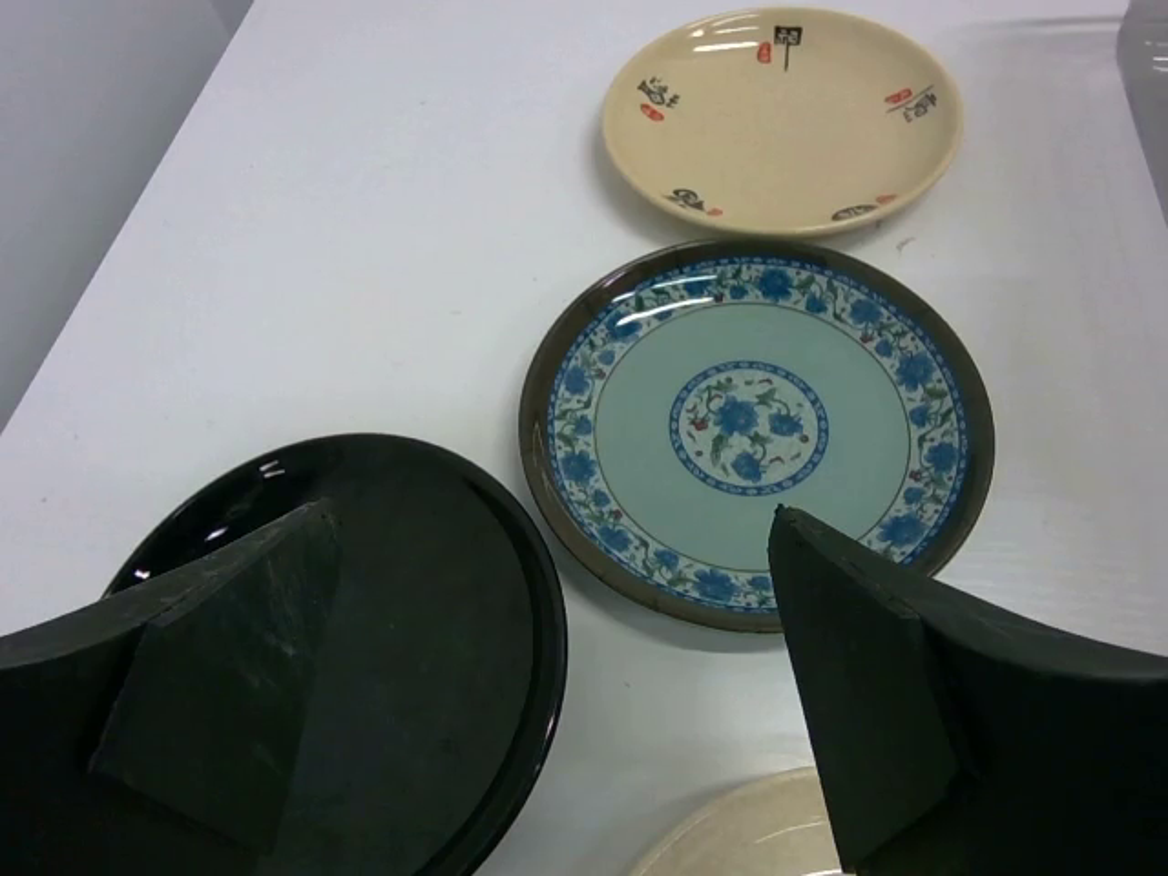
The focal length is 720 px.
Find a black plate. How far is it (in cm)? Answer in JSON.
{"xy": [444, 657], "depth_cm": 20.7}
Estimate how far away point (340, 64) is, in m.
0.392
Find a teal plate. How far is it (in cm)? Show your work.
Location: (723, 384)
Edges: (540, 508), (964, 348)
Size in the image = √((964 − 540)² + (508 − 348)²) = 453 px
Physical size ≈ 15.0 cm
Distance = focal length × physical size ÷ size in the image = 720 × 15.0 ÷ 453 = 23.8 cm
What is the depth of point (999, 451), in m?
0.232
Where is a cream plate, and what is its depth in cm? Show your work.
Location: (789, 123)
Edges: (605, 113), (960, 131)
Size in the image = √((960 − 605)² + (131 − 113)²) = 355 px
Physical size ≈ 15.4 cm
Distance = focal length × physical size ÷ size in the image = 720 × 15.4 ÷ 355 = 31.2 cm
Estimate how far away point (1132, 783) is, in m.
0.056
